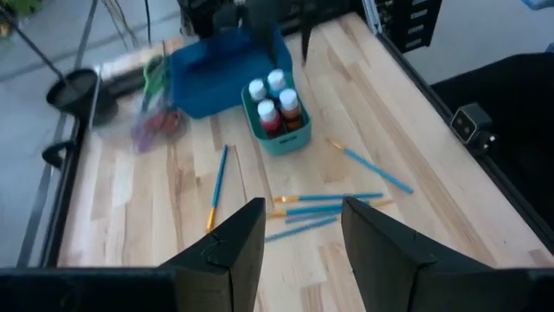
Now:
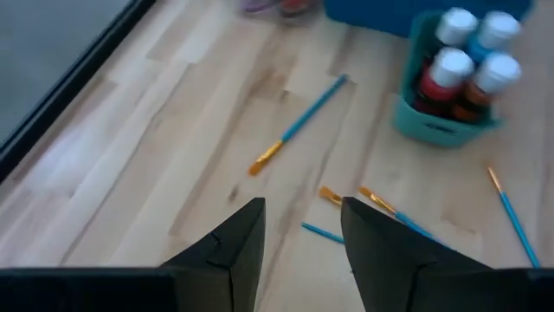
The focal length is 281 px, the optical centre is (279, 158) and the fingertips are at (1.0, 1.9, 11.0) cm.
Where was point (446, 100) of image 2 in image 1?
[279, 125]
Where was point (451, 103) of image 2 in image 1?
[282, 124]
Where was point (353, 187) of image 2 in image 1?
[270, 202]
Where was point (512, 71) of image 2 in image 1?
[294, 94]
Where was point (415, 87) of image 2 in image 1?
[263, 128]
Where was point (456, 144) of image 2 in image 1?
[306, 140]
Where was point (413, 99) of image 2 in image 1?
[266, 134]
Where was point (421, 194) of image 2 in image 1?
[307, 179]
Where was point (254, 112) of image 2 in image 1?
[186, 202]
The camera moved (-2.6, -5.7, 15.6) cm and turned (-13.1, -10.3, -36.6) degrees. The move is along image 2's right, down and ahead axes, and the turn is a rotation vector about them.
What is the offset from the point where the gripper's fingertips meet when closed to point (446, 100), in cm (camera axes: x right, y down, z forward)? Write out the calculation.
Match in image 1: (279, 125)
Lens distortion: small
With the camera's turn undone = (279, 125) rotated by (13.1, 10.3, 36.6) degrees = (370, 83)
Disparity in x = 370 - 446 = -76 px
Pixels from centre = 370 - 279 = 91 px
Depth = (focal length * move right - pixels from centre * move ahead) / disparity = (281 * (-2.6) - 91 * 15.6) / (-76) = (-730.6 - 1419.6) / (-76) = -2150.2 / (-76) = 28.3 cm
Right of the camera: about 17.0 cm
Down from the camera: about -5.9 cm
From the fingertips = (right, down, depth) - fingertips = (17.0, -5.9, 28.3) - (1.0, 1.9, 11.0) = (16.0, -7.8, 17.3) cm
Between the fingers? no
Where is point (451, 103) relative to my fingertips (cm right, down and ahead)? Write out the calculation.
Match in image 1: (282, 124)
Lens distortion: small
With the camera's turn undone = (282, 124) rotated by (13.1, 10.3, 36.6) degrees = (374, 84)
Disparity in x = 374 - 451 = -77 px
Pixels from centre = 374 - 279 = 95 px
Depth = (focal length * move right - pixels from centre * move ahead) / disparity = (281 * (-2.6) - 95 * 15.6) / (-77) = (-730.6 - 1482) / (-77) = -2212.6 / (-77) = 28.7 cm
Right of the camera: about 17.8 cm
Down from the camera: about -5.7 cm
From the fingertips = (right, down, depth) - fingertips = (17.8, -5.7, 28.7) - (1.0, 1.9, 11.0) = (16.8, -7.6, 17.7) cm
Between the fingers? no
